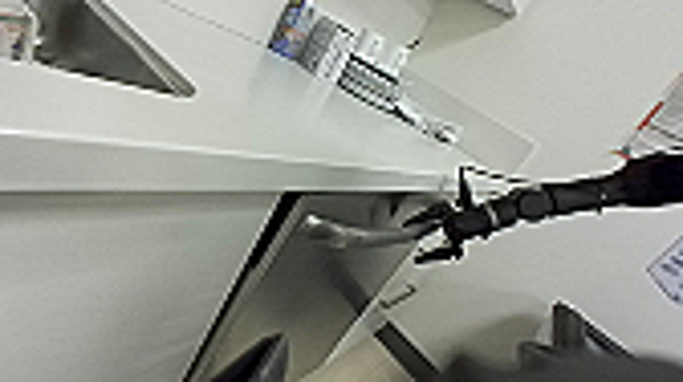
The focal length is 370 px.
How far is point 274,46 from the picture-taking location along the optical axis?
108.7 centimetres

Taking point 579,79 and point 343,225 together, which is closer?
point 343,225

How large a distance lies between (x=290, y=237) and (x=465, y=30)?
52.88 inches

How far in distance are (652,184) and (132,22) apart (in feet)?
2.941

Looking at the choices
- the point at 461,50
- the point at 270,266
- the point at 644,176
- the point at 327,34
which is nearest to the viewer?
the point at 270,266

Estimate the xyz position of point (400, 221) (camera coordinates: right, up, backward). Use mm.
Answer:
(120, -61, -750)

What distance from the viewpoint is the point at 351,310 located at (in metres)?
1.026

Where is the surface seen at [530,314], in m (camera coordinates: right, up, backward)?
(0.699, -0.458, -1.365)

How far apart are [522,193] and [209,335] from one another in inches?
24.39

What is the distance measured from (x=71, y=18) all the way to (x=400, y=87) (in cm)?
89.2

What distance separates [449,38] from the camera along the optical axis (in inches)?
60.04

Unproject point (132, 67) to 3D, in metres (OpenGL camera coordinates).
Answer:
(-0.276, 0.164, -0.488)

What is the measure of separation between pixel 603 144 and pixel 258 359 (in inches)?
58.53

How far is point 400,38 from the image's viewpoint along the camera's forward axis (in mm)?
1517

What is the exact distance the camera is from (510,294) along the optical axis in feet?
4.594

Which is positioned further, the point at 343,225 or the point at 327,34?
the point at 327,34

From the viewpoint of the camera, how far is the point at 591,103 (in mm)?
1275

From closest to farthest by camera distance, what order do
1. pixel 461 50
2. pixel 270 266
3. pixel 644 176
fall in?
1. pixel 270 266
2. pixel 644 176
3. pixel 461 50

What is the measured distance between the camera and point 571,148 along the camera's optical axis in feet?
4.281

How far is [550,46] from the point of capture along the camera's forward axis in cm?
133.5

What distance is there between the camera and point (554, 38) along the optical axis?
132.9 centimetres

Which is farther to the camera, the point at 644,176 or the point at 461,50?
the point at 461,50

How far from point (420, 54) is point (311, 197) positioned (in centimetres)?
131.4
